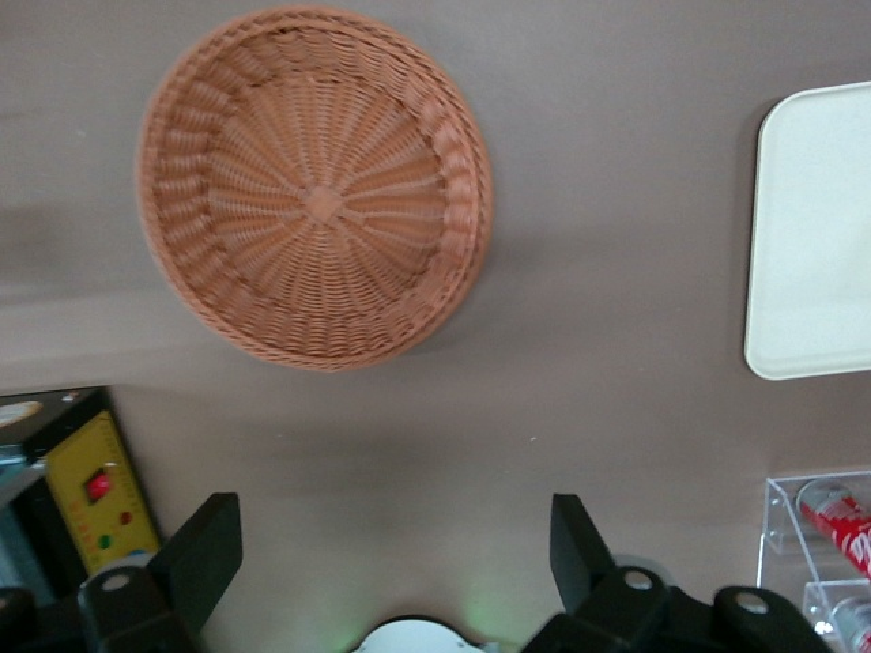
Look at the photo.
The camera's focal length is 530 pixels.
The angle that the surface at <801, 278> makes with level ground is 0 deg.
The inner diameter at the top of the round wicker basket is 28 centimetres.
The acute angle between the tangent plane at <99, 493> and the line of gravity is 1 deg.
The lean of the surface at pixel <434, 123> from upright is 39 deg.
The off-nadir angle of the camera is 19 deg.
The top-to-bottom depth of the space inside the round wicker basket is 5 centimetres.
